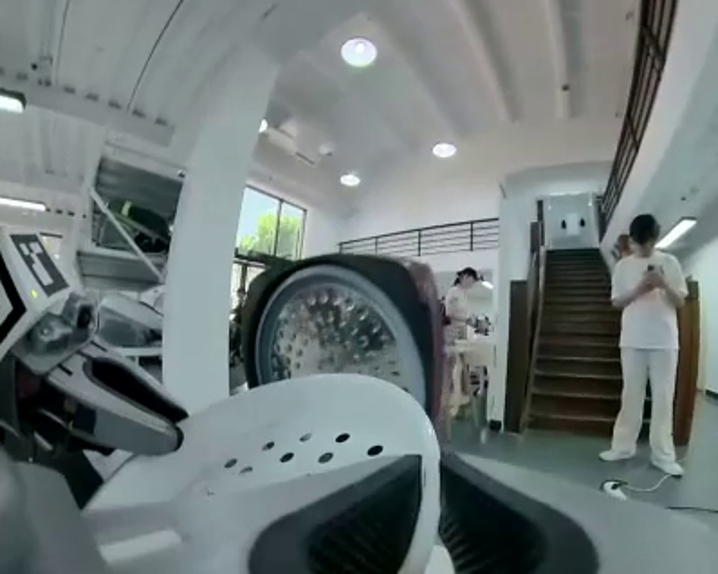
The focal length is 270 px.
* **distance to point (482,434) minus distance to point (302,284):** 1.57 meters
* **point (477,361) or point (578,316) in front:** Point (477,361)
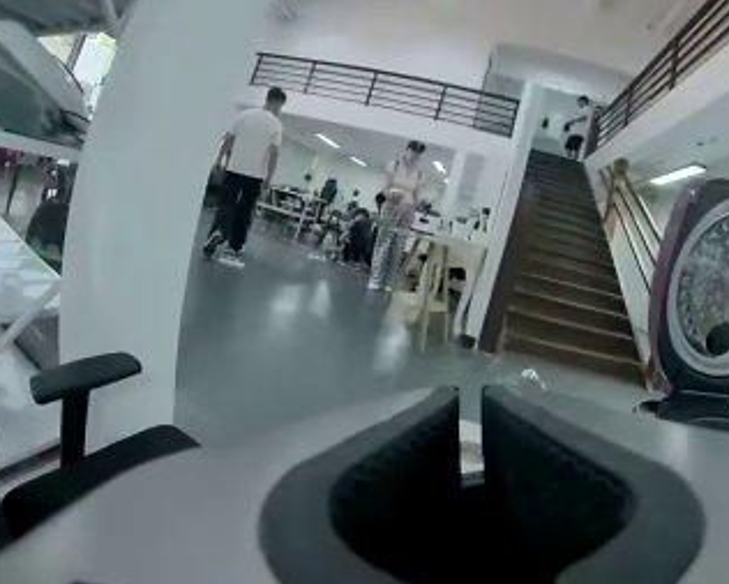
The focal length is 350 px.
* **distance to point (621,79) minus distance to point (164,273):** 3.20 meters
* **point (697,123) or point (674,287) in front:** Point (674,287)
